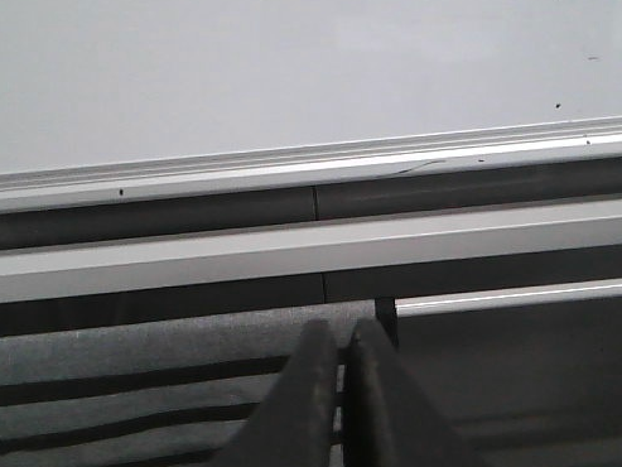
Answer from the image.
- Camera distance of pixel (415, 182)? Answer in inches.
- About 11.6 inches.
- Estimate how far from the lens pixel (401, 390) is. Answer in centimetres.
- About 8.7 centimetres.
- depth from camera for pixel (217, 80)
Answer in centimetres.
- About 25.9 centimetres.
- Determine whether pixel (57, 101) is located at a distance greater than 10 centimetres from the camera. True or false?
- True.
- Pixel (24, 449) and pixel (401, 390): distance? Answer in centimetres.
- About 38.0 centimetres.
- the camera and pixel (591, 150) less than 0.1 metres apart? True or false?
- False.
